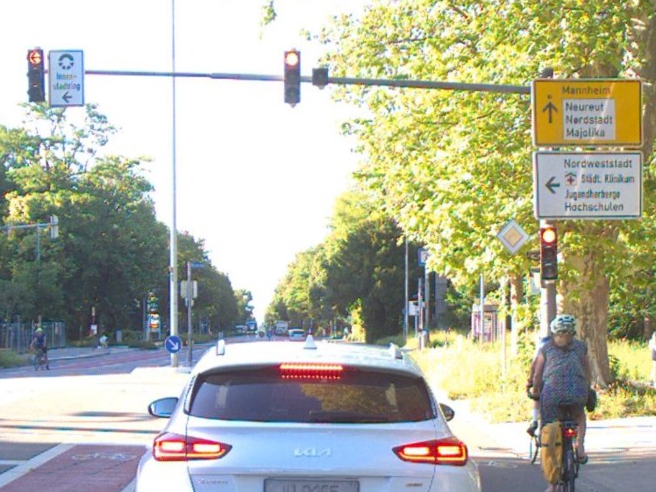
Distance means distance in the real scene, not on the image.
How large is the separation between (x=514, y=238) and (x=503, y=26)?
364 centimetres

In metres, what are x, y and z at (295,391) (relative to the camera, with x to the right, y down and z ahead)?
(-0.16, 0.67, 6.86)

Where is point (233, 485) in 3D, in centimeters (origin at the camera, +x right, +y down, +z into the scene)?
(-45, 108, 666)

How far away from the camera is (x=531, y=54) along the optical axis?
2403cm

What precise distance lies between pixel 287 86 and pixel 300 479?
16.8 meters

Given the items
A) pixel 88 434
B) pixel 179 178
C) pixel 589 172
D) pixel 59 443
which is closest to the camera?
pixel 59 443

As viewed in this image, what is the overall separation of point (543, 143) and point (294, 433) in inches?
663

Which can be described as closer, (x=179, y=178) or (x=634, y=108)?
(x=634, y=108)

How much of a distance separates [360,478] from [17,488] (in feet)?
26.6

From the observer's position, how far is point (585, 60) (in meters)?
25.5

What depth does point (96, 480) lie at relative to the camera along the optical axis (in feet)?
48.9

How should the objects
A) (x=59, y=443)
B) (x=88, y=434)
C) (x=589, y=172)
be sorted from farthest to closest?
(x=589, y=172)
(x=88, y=434)
(x=59, y=443)

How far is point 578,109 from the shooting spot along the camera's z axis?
75.9 ft

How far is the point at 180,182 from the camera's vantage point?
161 feet

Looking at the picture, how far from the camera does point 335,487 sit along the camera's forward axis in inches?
264

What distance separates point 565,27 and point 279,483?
20723 mm

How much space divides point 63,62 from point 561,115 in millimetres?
8166

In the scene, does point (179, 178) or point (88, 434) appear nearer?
point (88, 434)

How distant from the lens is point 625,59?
2604 cm

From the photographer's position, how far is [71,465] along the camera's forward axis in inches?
649

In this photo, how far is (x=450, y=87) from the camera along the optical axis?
76.7 feet

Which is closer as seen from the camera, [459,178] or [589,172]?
[589,172]

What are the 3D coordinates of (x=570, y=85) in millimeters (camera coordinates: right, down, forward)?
(3927, -2464, 23086)
